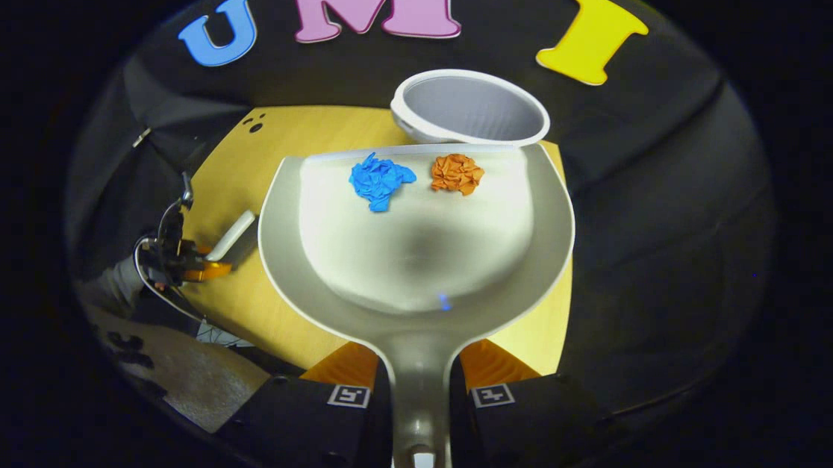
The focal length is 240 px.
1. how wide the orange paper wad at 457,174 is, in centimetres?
3.9
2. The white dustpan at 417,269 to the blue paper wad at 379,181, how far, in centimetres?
7.8
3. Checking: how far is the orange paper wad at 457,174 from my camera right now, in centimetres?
17.0
